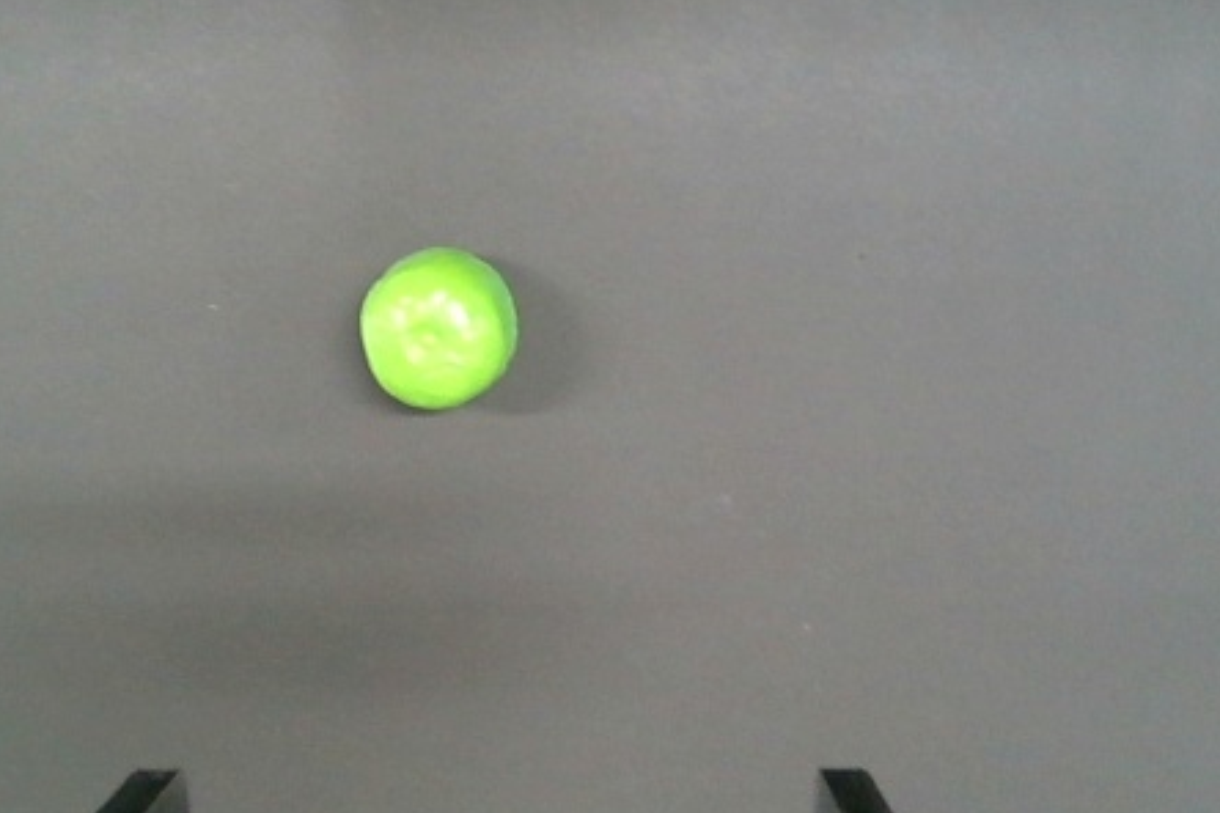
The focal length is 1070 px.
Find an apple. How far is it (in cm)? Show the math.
Pixel: (441, 328)
Opposite edges: (403, 259), (473, 399)
Span in the image = sqrt((473 - 403)^2 + (399 - 259)^2) = 157 px
Physical span ≈ 7.4 cm
Distance from the camera = focal length * physical span / span in the image = 1070 * 7.4 / 157 = 50.4 cm
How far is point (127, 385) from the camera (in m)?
0.571
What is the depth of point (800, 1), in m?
0.522
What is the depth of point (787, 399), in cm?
56.5
